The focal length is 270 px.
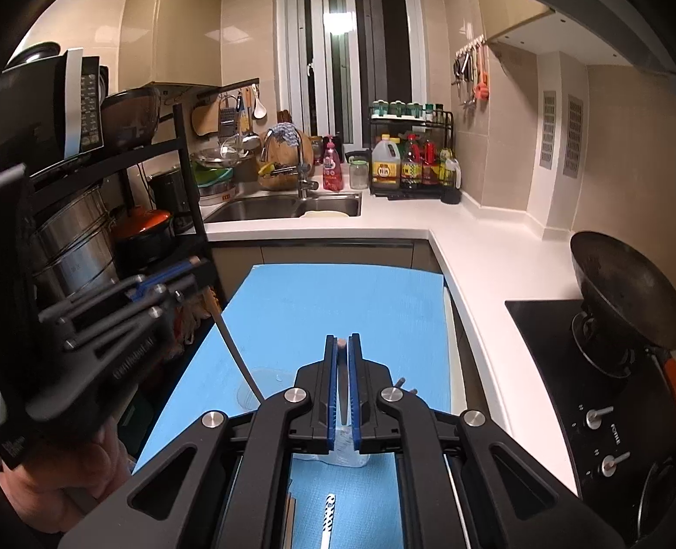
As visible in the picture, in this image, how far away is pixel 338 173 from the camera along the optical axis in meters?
1.244

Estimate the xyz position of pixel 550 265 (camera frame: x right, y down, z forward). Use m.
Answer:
(0.627, -0.030, 0.604)

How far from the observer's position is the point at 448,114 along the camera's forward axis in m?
1.008

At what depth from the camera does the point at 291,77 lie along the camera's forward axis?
1149 millimetres

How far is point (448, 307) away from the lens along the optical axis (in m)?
0.596

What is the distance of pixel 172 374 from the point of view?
775 mm

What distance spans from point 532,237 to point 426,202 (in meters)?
0.480

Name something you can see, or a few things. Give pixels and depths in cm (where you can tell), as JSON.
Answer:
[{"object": "stove", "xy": [558, 342], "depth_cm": 36.9}, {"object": "white patterned utensil", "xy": [327, 522]}, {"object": "chopstick", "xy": [344, 403]}]

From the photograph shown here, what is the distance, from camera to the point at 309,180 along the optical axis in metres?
1.249

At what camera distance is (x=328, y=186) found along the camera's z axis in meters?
1.275

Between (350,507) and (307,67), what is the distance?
66.12 inches

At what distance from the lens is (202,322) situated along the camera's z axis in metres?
1.021

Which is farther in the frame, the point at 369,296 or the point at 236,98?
the point at 236,98

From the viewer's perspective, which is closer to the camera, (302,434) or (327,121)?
(302,434)

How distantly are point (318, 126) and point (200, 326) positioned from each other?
1158 mm

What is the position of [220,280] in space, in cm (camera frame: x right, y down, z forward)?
(-48.7, 2.5, 102.6)

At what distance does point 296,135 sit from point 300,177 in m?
0.216
